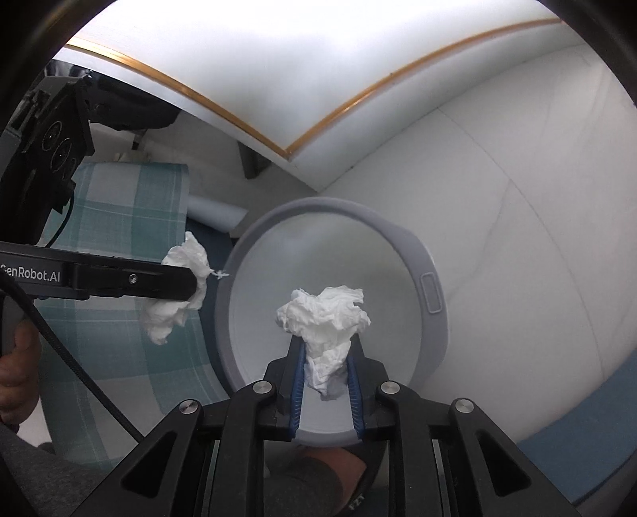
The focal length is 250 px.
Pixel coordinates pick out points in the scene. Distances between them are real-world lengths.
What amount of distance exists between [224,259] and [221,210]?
7.6cm

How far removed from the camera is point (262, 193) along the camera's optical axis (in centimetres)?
52.8

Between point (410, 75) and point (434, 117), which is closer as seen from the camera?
point (410, 75)

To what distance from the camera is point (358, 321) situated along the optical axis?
10.3 centimetres

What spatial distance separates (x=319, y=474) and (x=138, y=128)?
59.4cm

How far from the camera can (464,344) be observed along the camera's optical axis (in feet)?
0.881

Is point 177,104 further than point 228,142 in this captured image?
No

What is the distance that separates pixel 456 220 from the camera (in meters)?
0.295

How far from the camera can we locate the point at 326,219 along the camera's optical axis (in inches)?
7.23

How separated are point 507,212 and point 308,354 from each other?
321 mm

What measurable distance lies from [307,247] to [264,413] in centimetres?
15.2

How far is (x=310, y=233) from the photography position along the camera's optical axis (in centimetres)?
19.6

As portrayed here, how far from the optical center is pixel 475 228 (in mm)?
280

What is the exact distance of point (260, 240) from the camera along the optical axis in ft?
0.676

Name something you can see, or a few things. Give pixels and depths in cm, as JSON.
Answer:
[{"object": "round grey plastic bin", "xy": [432, 278], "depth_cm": 13.5}]

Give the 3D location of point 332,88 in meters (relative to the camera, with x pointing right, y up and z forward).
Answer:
(0.010, 0.247, 0.252)

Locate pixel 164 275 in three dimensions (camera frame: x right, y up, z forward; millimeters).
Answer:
(-76, 1, 99)

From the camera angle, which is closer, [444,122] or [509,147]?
[509,147]
